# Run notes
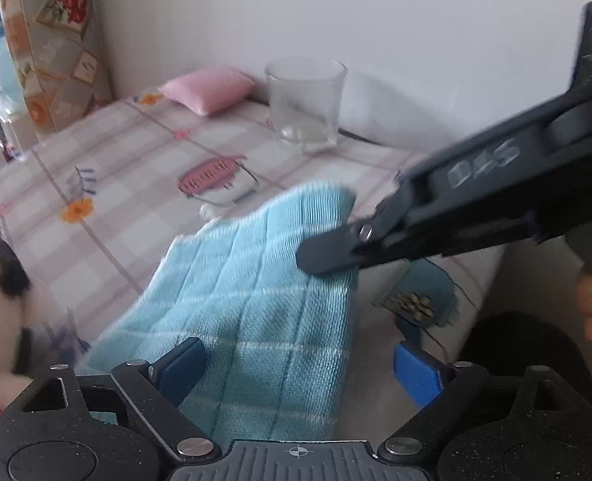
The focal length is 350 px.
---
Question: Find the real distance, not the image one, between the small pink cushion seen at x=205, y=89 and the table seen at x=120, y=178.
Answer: 157 mm

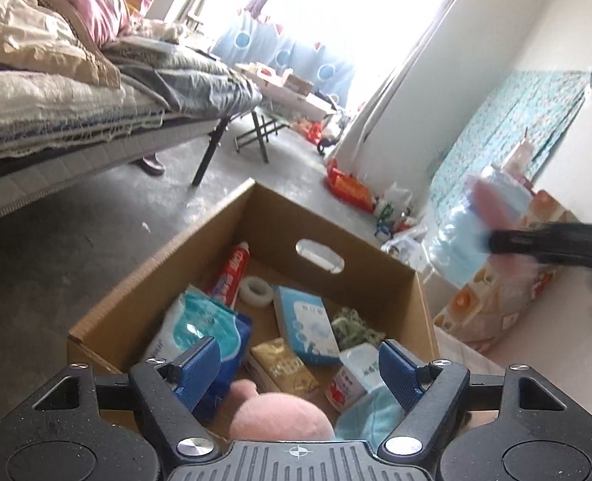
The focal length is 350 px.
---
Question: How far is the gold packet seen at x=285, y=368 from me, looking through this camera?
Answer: 339 mm

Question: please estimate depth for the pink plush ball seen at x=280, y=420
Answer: 235 mm

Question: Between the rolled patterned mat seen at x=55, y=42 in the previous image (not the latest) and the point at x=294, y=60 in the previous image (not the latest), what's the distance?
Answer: 521 mm

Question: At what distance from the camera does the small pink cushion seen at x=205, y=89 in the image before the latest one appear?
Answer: 390 mm

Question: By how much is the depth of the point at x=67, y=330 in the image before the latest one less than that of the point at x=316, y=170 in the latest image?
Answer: 2472 mm

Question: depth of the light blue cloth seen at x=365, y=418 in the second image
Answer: 296 mm

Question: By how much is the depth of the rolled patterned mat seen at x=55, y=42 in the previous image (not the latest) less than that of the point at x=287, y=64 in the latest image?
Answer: 3075 mm

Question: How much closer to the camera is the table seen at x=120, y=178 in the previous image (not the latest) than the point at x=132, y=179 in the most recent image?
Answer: 986 mm

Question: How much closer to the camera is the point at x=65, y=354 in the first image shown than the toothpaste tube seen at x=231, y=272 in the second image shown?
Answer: 267 mm

